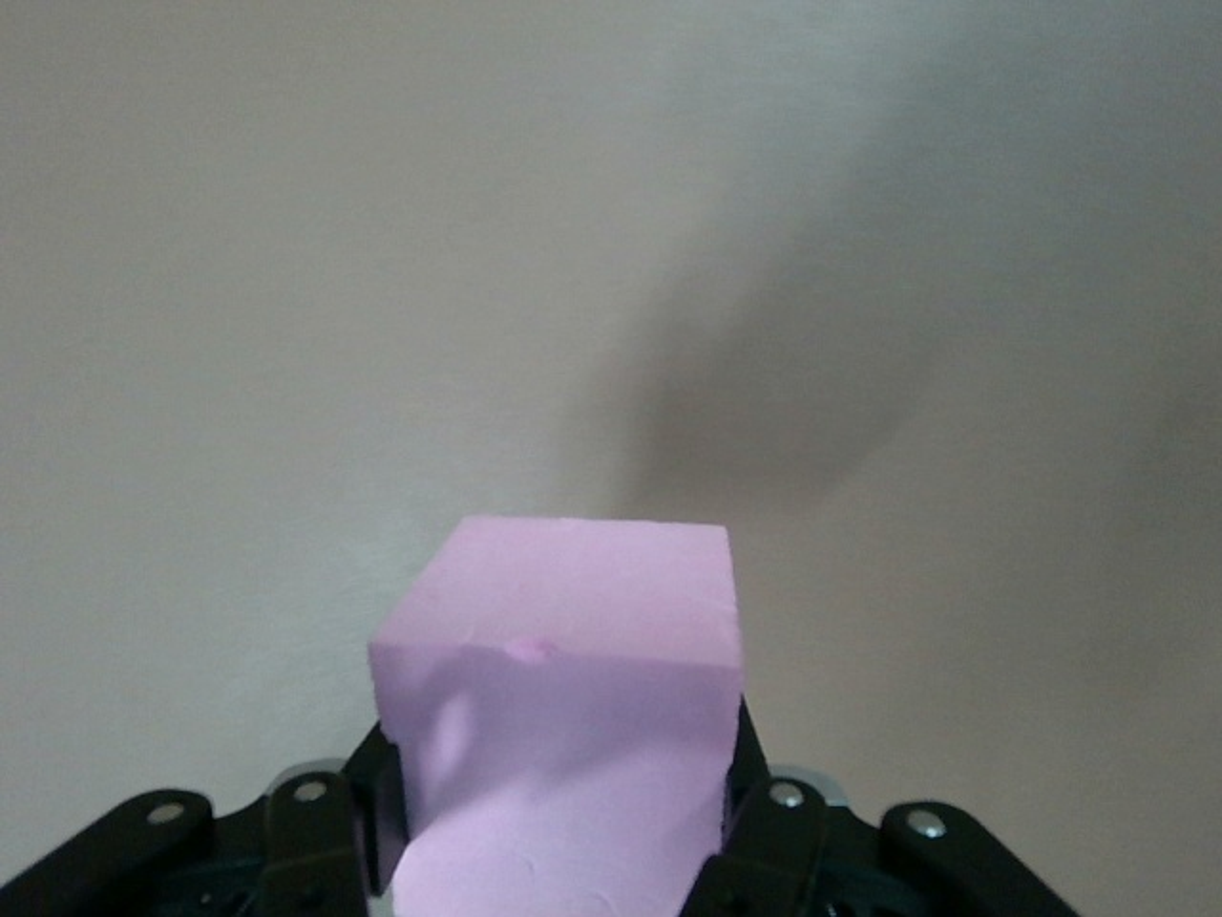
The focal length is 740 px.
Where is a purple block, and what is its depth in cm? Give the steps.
Location: (558, 663)
Edges: (380, 717), (736, 717)
Size in pixels = 736 − 380 = 356 px
True size ≈ 6.0 cm
Distance = focal length × true size / size in pixels = 740 × 6.0 / 356 = 12.5 cm
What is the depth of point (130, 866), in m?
0.095
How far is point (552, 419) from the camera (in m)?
0.271
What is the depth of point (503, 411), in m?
0.271
